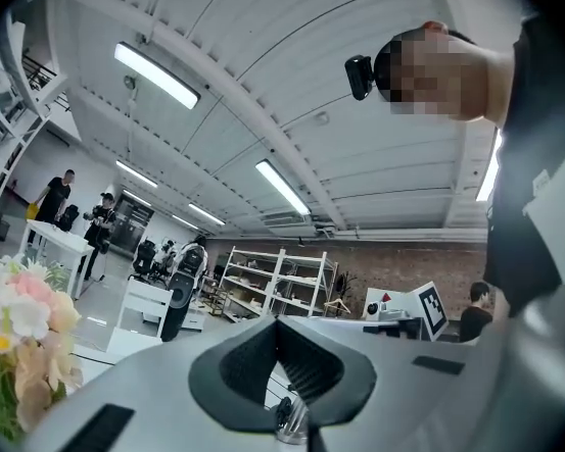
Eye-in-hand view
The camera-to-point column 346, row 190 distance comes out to 2.4 m.
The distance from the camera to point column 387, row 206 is 2.4 m.
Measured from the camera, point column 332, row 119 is 1.5 m away.
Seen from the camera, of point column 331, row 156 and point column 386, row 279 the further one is point column 386, row 279.
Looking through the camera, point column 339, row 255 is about 3.0 m away.
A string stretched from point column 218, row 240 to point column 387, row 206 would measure 4.7 m.
